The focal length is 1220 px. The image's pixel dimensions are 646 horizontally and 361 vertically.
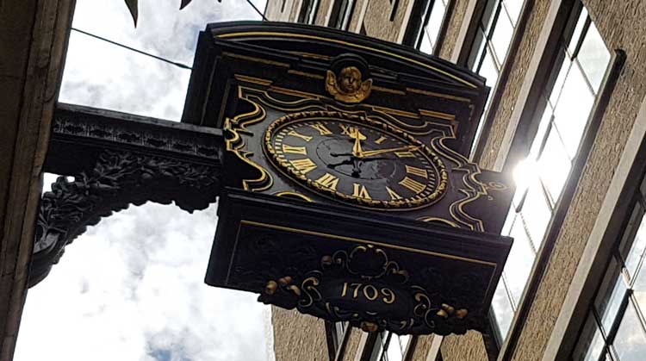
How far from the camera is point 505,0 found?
13.7 metres

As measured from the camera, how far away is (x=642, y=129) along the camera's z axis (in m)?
9.21

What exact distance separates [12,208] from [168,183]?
2819 mm

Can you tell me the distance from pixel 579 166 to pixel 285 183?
3.27 m

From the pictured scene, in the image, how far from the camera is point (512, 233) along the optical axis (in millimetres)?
11930

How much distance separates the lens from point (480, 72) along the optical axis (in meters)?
14.1

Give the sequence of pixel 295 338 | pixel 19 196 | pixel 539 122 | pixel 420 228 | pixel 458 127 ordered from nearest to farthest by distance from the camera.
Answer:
1. pixel 19 196
2. pixel 420 228
3. pixel 458 127
4. pixel 539 122
5. pixel 295 338

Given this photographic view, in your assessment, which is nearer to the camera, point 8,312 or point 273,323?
point 8,312

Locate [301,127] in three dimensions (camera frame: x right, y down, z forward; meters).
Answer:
(-0.16, -0.39, 8.98)

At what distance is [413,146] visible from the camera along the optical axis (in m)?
9.08

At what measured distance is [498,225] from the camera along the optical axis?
855cm

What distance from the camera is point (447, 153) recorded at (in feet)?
29.9

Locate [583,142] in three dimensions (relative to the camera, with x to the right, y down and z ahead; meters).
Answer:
(2.24, -0.33, 10.44)

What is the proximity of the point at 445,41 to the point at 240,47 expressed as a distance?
649 cm

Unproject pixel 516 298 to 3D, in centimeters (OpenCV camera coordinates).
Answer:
(181, 110, 1138)

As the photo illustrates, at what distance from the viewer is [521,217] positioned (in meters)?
11.8

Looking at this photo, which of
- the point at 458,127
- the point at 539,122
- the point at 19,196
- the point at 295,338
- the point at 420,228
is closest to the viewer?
the point at 19,196

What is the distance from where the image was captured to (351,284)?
797 centimetres

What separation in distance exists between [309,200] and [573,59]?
4.34 meters

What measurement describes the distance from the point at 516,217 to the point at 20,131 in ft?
24.1

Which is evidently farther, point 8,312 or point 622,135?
point 622,135

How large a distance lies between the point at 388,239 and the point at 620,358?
85.7 inches

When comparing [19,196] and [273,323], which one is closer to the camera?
[19,196]
